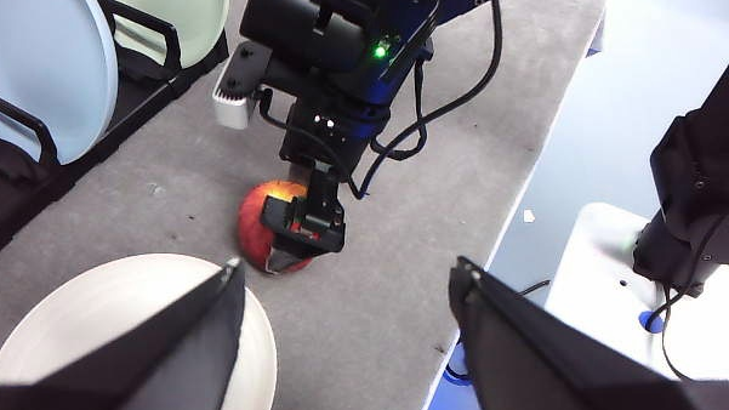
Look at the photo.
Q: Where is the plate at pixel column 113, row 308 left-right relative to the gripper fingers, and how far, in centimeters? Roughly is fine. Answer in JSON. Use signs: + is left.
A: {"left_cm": 19}
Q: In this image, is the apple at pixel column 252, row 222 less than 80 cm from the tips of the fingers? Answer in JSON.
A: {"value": true}
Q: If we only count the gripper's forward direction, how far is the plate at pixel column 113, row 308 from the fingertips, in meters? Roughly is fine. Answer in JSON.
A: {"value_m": 0.25}
